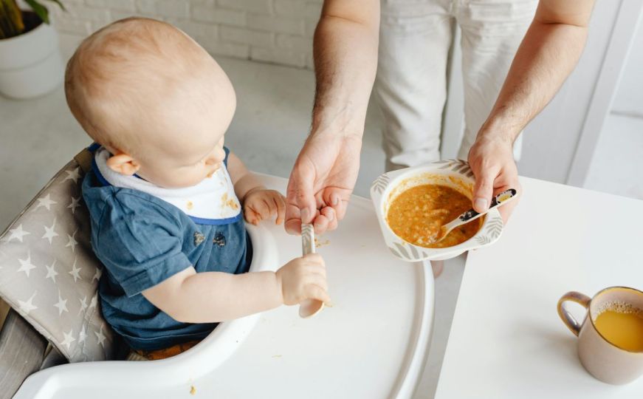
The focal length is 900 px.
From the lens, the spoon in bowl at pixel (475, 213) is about 44.7 in away.
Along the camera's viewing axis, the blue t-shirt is 41.1 in out.
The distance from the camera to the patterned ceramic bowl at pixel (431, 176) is 46.8 in.
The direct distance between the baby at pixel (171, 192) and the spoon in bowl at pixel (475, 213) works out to 14.9 in.
